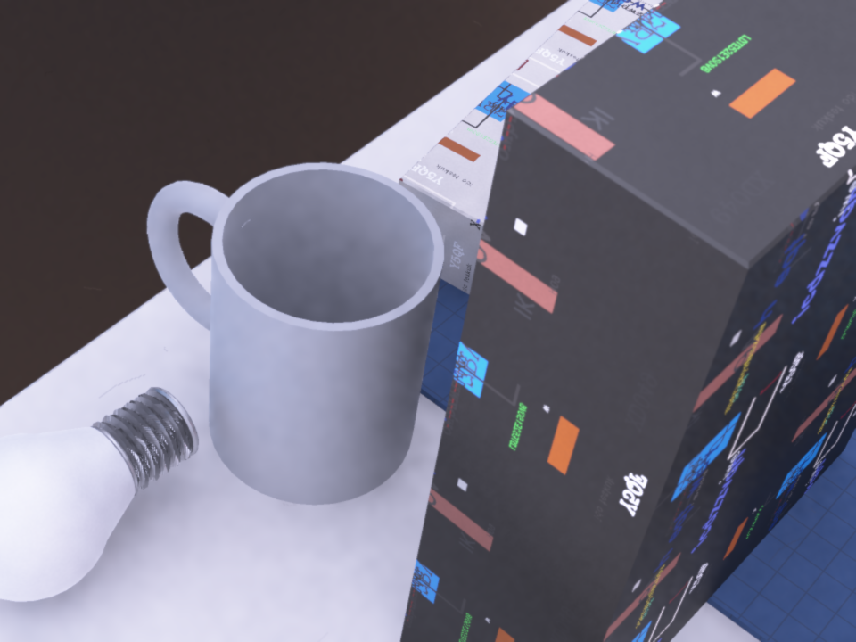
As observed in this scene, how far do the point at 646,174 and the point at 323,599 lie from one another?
0.23 metres

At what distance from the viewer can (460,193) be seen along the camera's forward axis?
0.56 metres

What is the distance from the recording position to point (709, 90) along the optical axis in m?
0.33

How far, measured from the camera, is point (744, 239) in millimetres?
304

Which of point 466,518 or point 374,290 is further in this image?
point 374,290

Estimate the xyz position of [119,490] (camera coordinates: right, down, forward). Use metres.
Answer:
(-0.092, 0.051, 0.473)

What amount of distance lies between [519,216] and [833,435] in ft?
0.70

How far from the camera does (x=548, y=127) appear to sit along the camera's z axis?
12.56 inches

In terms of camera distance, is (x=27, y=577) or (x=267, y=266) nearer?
(x=27, y=577)

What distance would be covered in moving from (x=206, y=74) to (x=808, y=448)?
0.58 m

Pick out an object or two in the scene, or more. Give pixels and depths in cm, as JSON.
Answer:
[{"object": "mug", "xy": [300, 374], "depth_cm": 46.6}]

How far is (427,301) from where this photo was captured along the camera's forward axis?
0.47 metres

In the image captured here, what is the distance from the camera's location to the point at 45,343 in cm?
99.9

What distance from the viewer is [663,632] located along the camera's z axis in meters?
0.47

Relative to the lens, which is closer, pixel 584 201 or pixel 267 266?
pixel 584 201

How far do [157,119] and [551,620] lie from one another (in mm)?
611

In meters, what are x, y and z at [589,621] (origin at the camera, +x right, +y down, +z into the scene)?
(0.041, 0.076, 0.403)

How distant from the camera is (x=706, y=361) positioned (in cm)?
32.1
